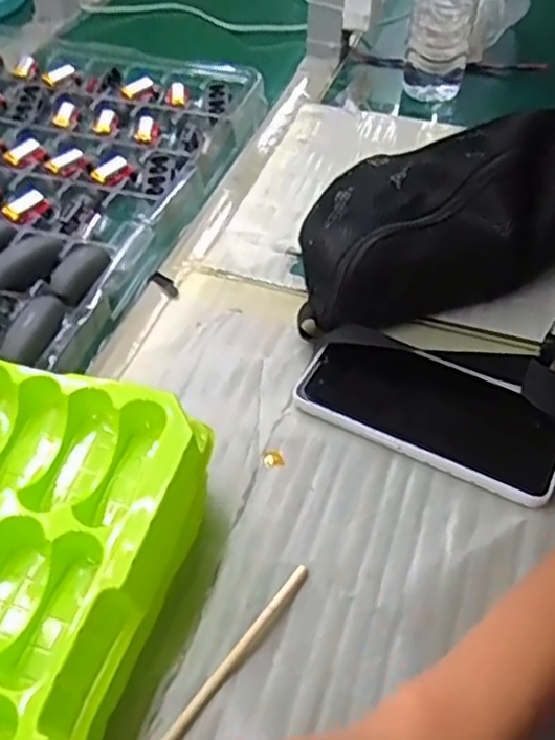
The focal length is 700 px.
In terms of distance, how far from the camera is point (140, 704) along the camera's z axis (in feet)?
1.09

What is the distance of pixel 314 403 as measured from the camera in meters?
0.45

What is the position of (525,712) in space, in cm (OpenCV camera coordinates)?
(10.2, 14.0, 28.4)

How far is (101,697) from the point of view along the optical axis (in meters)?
0.30

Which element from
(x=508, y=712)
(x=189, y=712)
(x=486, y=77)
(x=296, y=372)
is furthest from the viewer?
(x=486, y=77)

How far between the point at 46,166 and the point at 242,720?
1.614 ft

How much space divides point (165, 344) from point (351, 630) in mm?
237

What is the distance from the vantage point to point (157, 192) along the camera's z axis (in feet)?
1.93

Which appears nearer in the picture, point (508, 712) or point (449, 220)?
point (508, 712)

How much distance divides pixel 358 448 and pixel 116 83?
49.6cm

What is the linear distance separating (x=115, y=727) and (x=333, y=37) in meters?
0.70

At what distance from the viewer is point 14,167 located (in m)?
0.62

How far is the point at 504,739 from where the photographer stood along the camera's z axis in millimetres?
273

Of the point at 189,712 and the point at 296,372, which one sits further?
the point at 296,372

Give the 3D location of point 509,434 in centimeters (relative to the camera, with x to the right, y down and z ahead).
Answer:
(14.3, 4.0, 43.4)

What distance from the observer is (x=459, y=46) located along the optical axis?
0.69 metres

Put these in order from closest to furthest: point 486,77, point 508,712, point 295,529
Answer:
point 508,712
point 295,529
point 486,77

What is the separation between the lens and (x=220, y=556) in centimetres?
38.8

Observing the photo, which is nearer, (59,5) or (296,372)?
(296,372)

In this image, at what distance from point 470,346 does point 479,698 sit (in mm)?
268

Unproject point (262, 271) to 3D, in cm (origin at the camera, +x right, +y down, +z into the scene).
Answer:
(-1.2, -7.5, 54.5)

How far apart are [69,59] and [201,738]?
67.7 cm

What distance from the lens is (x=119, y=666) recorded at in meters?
0.32
